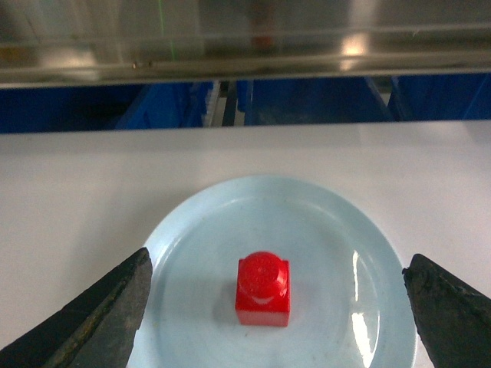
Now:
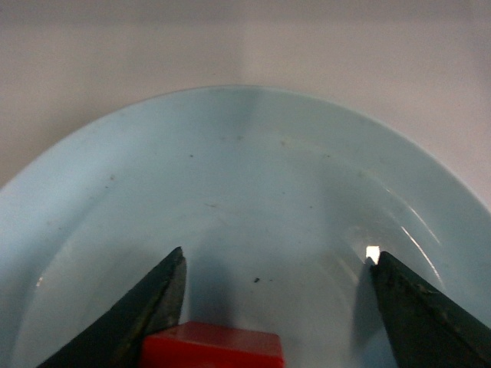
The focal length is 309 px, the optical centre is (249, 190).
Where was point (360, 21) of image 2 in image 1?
[301, 161]
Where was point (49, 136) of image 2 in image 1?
[150, 219]
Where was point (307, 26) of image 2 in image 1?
[276, 164]
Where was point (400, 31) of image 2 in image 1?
[321, 165]
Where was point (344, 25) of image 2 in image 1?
[294, 163]
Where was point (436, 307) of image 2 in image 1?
on the gripper
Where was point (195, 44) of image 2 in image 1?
[221, 174]
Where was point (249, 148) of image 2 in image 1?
[251, 221]
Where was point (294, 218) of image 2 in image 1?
[273, 252]
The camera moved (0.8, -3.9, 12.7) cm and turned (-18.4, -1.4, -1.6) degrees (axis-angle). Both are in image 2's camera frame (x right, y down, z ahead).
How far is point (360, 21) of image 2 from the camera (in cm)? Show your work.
Match in image 1: (301, 161)
Lens distortion: small
With the camera's turn undone = (301, 161) rotated by (18.4, 1.4, 1.6) degrees = (316, 55)
Shift in x = 316 - 360 = -44 px
Pixels from centre = 316 - 249 = 67 px
Depth = (focal length * move right - pixels from centre * move ahead) / shift = (309 * 0.8 - 67 * 12.7) / (-44) = (247.2 - 850.9) / (-44) = -603.7 / (-44) = 13.7 cm
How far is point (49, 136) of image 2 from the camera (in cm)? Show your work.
Match in image 1: (150, 219)
Lens distortion: small
With the camera's turn undone = (150, 219) rotated by (18.4, 1.4, 1.6) degrees = (157, 116)
Shift in x = 157 - 49 = 108 px
Pixels from centre = 157 - 249 = -92 px
Depth = (focal length * move right - pixels from centre * move ahead) / shift = (309 * 0.8 - (-92) * 12.7) / 108 = (247.2 - (-1168.4)) / 108 = 1415.6 / 108 = 13.1 cm
